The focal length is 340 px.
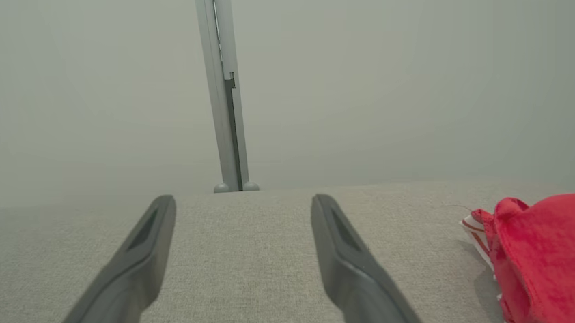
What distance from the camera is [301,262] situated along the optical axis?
1.003 feet

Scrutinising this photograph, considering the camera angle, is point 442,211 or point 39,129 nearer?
point 442,211

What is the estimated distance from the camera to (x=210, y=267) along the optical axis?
0.988 ft

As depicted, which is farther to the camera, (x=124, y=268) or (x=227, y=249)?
(x=227, y=249)

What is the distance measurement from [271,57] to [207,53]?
13.5cm

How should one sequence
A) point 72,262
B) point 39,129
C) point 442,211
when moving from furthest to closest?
1. point 39,129
2. point 442,211
3. point 72,262

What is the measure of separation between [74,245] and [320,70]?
1.846ft

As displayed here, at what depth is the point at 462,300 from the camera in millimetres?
265

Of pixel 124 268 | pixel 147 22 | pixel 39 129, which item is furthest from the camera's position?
pixel 39 129

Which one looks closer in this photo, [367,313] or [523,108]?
[367,313]

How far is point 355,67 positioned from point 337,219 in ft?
2.22

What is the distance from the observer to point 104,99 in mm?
731

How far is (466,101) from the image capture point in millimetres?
756

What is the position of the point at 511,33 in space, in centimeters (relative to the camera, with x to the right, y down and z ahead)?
(42.5, -24.4, 71.2)

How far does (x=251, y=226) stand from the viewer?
0.37m

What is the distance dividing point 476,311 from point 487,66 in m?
0.62

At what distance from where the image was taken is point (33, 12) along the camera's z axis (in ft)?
2.17

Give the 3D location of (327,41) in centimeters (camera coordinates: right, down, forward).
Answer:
(7.7, -24.2, 70.7)

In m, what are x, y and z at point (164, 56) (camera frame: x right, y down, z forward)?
(-0.262, -0.227, 0.705)

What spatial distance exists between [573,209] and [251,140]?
602mm

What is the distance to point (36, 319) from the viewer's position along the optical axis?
0.793 ft

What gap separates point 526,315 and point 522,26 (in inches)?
26.53

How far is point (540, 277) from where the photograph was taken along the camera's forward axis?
230 millimetres
